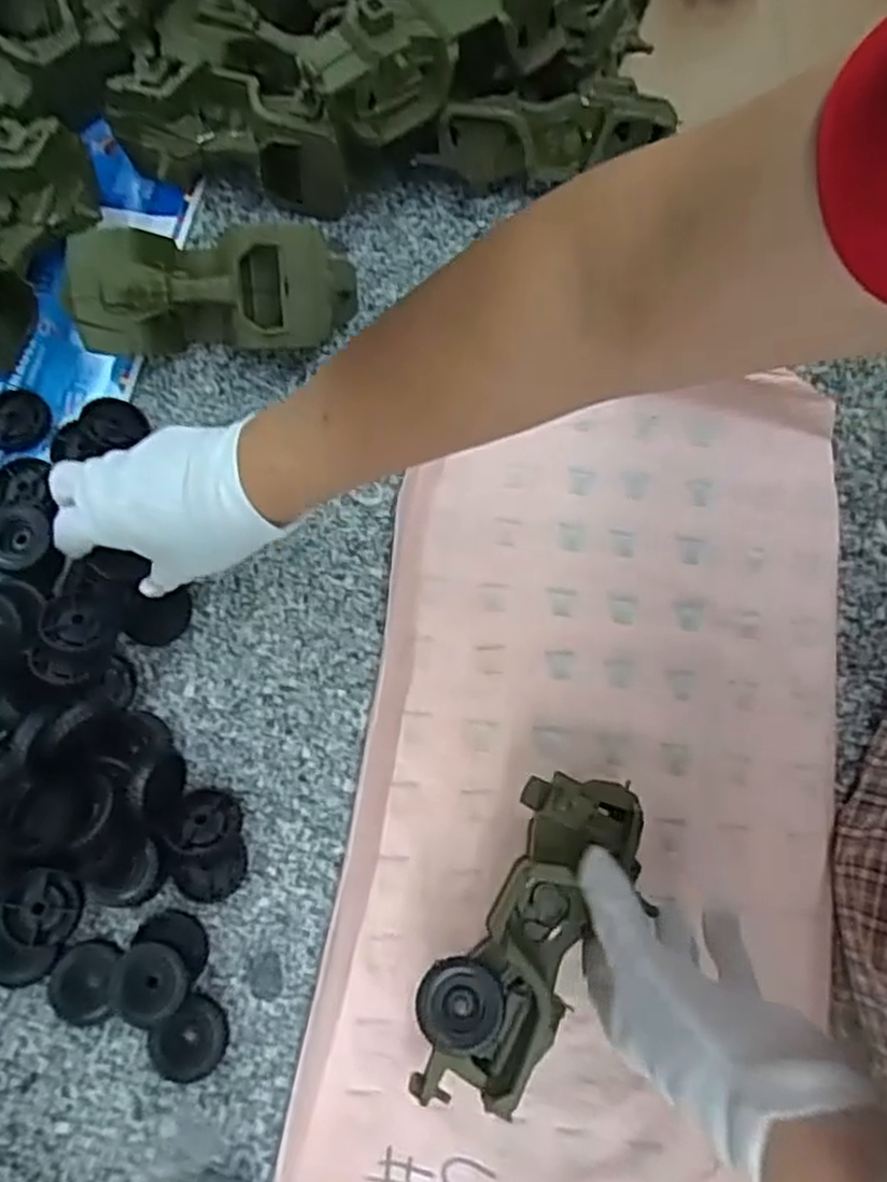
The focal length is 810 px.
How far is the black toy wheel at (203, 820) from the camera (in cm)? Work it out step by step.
Edge pixels: (165, 829), (242, 829)
Actual size ≈ 4.6 cm
Apparent size = 242 − 165 = 77 px
Depth = focal length × actual size / apparent size = 810 × 4.6 / 77 = 48.4 cm
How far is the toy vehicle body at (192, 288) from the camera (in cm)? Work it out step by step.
Edge pixels: (63, 293), (356, 288)
Actual size ≈ 19.9 cm
Apparent size = √((356 − 63)² + (293 − 288)²) = 293 px
Depth = focal length × actual size / apparent size = 810 × 19.9 / 293 = 55.0 cm
